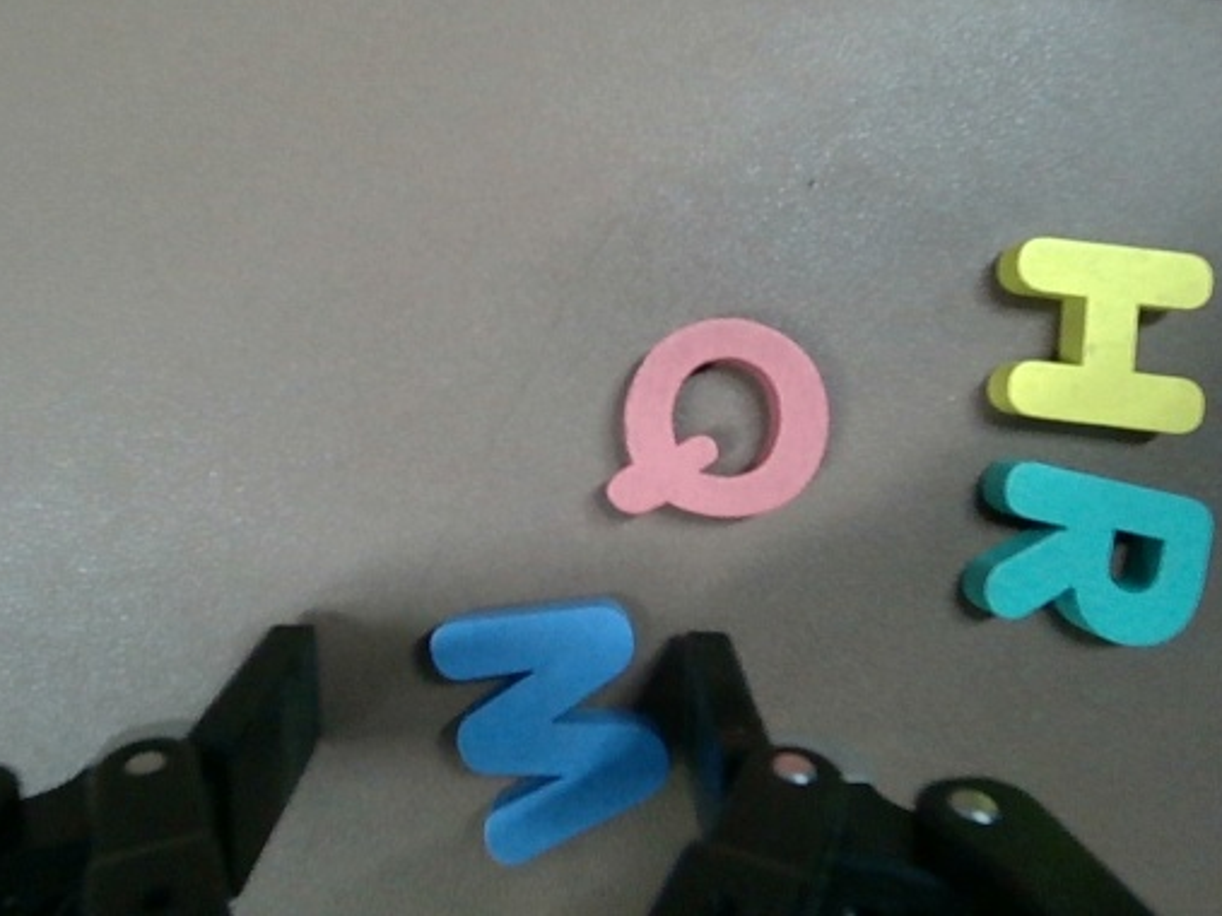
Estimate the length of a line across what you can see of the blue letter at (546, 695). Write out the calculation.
Actual size ≈ 3.6 cm
Endpoints: (522, 609), (585, 829)
Size in the image = √((585 - 522)² + (829 - 609)²) = 229 px
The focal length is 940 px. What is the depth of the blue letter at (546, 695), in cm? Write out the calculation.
Distance = focal length × actual size / size in the image = 940 × 3.6 / 229 = 14.8 cm
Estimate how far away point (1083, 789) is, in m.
0.15
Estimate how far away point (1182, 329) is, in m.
0.16
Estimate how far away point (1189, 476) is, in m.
0.15
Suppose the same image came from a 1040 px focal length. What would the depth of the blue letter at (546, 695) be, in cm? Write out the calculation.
Distance = focal length × actual size / size in the image = 1040 × 3.6 / 229 = 16.3 cm
